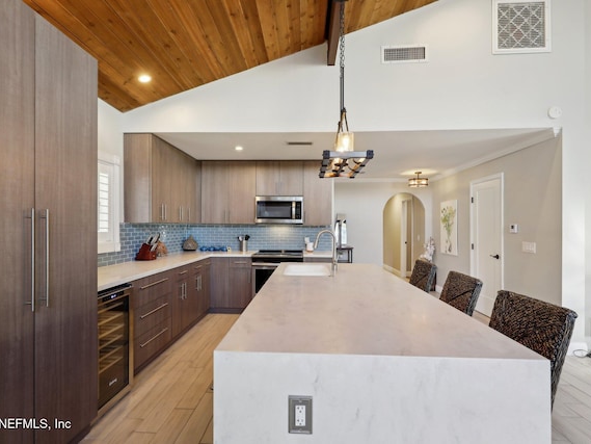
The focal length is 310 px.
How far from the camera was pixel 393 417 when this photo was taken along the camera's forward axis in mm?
1018

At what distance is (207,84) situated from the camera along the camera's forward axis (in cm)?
345

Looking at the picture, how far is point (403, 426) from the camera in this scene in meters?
1.02

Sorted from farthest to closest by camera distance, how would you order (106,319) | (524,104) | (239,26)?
(524,104) > (239,26) > (106,319)

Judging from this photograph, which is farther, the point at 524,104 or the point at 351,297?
the point at 524,104

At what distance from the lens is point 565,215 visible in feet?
11.0

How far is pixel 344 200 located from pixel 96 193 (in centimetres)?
645

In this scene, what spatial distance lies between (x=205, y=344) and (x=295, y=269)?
4.68 ft

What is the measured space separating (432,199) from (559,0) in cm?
410

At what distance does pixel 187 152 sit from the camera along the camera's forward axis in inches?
172

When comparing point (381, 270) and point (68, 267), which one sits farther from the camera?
point (381, 270)

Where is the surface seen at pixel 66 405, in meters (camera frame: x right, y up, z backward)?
(-1.25, -1.00, -1.67)

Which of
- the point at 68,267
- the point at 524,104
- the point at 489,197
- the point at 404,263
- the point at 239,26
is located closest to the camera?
the point at 68,267

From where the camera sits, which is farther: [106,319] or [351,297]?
[106,319]

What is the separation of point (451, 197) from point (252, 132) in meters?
4.34

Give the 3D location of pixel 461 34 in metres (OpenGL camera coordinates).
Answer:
(1.79, 2.02, -3.39)

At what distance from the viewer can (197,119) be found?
11.4ft

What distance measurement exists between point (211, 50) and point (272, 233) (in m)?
2.92

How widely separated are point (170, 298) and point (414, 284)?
8.07 ft

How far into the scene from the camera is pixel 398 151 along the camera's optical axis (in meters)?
4.42

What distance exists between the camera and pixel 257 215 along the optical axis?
4792mm

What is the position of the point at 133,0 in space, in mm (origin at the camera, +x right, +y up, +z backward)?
(-1100, 1500, -2077)

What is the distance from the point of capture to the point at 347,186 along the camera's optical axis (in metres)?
7.82
